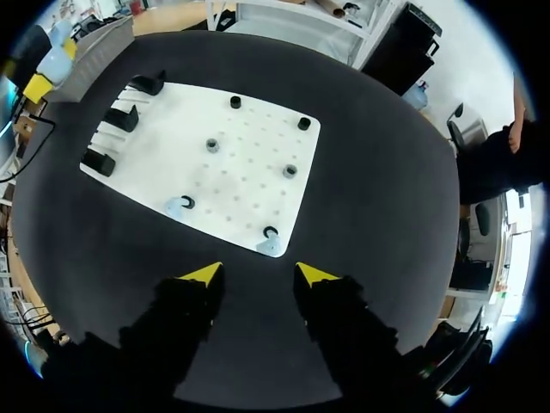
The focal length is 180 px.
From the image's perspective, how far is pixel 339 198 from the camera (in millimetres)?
185

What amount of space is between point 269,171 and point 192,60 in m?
0.228

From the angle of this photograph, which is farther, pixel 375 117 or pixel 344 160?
pixel 375 117

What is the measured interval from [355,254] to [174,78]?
33.0cm

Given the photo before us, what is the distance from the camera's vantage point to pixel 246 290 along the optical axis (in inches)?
6.23

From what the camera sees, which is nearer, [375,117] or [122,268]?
[122,268]

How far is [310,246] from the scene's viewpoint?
0.566 feet

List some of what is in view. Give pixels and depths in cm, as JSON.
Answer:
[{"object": "white board", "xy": [258, 151], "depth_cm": 18.0}]

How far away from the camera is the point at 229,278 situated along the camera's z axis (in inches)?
6.25

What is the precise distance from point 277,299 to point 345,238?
0.310 feet

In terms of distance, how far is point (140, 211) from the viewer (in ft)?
0.525

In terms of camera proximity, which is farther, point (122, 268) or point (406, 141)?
point (406, 141)

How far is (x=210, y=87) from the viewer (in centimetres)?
19.8

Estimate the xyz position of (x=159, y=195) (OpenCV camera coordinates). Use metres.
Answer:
(-0.106, -0.005, 0.162)

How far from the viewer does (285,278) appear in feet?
0.538

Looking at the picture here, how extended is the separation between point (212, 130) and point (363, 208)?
188 millimetres

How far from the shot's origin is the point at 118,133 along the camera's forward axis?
167 mm

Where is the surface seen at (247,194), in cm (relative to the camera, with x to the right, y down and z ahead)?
(-1.6, -0.5, 17.1)
